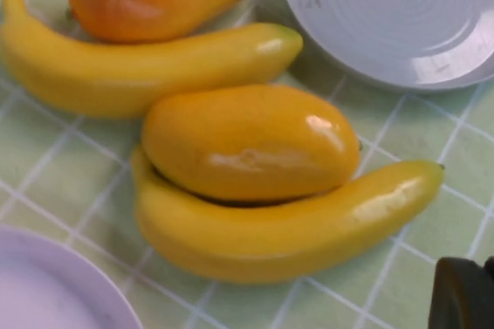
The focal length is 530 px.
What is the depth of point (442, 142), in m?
0.332
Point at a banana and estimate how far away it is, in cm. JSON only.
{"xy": [258, 245], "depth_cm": 25.8}
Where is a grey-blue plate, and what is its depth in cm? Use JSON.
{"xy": [417, 30], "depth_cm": 35.7}
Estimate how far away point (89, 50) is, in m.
0.291
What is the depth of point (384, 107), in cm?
33.7
